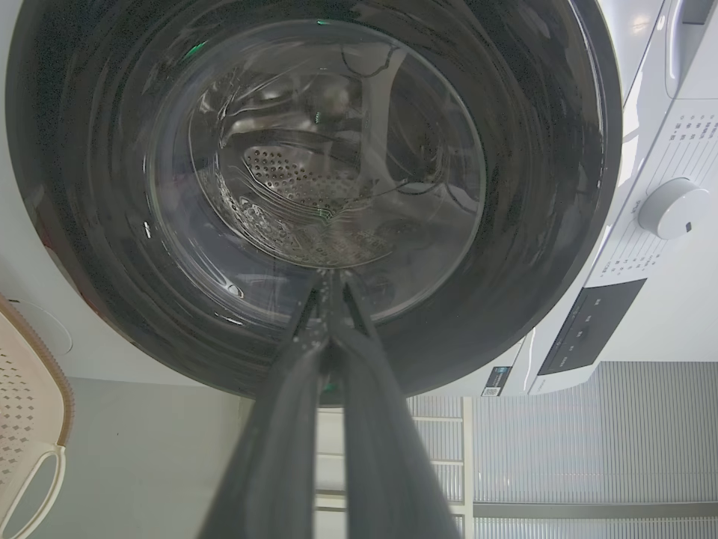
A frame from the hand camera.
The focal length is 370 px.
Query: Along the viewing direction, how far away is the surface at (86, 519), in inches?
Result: 25.2 in.
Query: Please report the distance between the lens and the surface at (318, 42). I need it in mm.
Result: 280 mm.
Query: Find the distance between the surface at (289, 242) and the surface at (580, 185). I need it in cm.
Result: 28.7 cm.
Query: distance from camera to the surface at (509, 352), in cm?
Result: 49.7 cm.
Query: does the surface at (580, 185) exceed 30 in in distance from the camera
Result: Nope.
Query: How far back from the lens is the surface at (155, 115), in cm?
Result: 29.7 cm.
